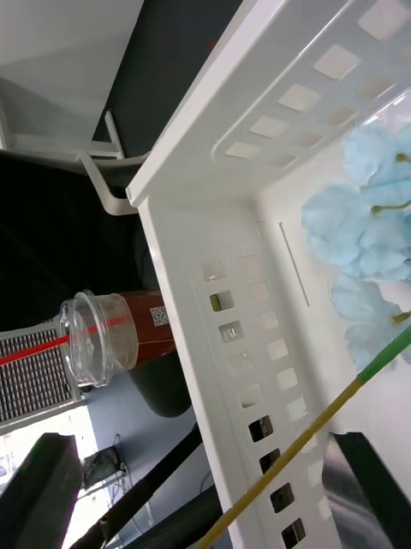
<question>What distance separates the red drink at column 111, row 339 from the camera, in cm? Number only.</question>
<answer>29.7</answer>
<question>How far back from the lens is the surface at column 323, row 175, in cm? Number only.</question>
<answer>25.5</answer>
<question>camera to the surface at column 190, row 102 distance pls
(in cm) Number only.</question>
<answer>19.2</answer>
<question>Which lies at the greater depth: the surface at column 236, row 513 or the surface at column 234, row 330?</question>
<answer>surface at column 234, row 330</answer>
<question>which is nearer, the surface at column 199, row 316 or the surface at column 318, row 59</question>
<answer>surface at column 318, row 59</answer>
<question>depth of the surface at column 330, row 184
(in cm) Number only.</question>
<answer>24.9</answer>
